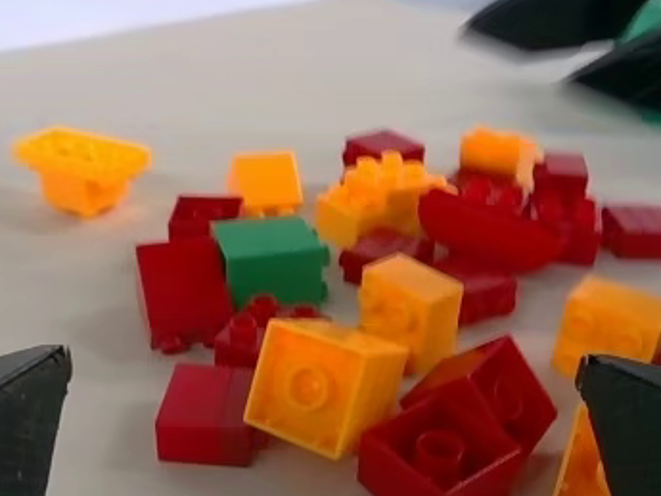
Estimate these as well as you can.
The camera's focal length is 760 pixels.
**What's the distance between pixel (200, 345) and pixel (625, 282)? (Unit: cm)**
18.5 cm.

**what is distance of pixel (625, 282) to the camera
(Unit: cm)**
33.3 cm.

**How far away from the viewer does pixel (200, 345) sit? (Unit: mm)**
270 mm.

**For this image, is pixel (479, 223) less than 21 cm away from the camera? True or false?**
False.

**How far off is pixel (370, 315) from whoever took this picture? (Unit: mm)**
262 mm.

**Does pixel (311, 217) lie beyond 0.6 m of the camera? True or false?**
False.

